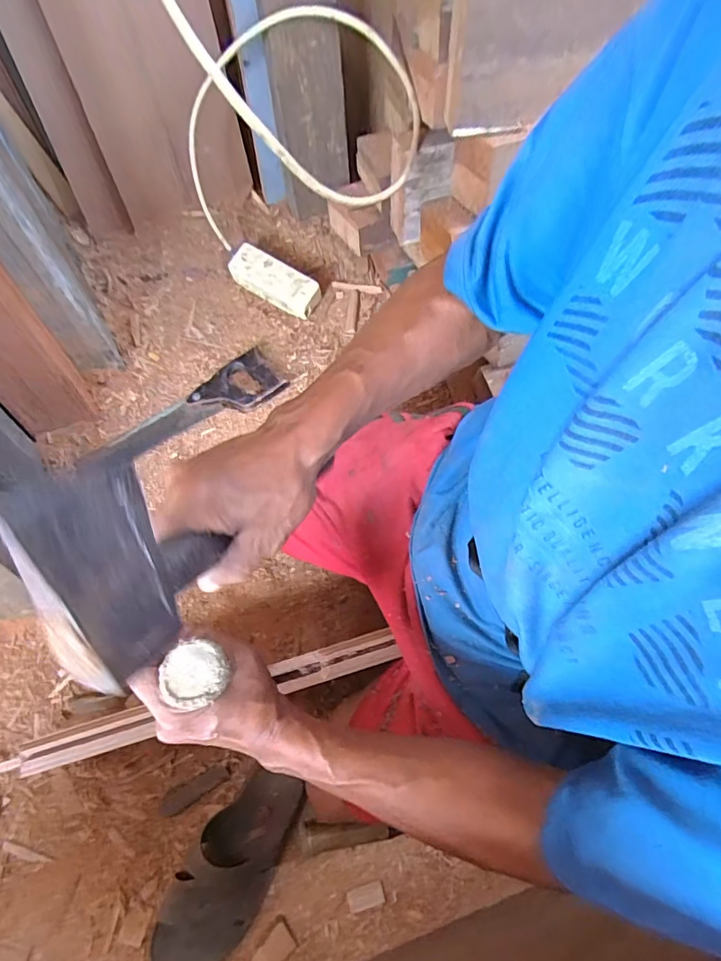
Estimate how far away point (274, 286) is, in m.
0.818
